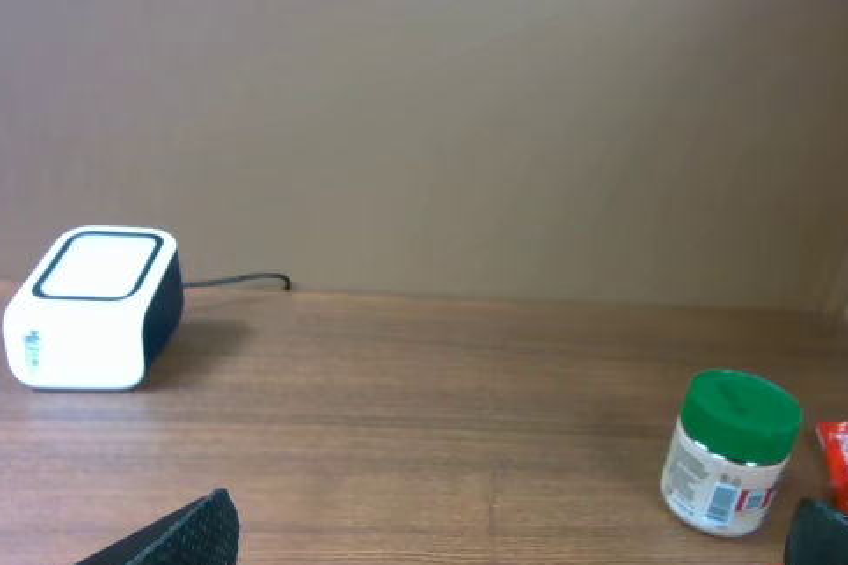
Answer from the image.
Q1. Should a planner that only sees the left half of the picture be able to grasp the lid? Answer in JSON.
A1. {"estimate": "no"}

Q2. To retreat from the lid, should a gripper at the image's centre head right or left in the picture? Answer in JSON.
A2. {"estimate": "left"}

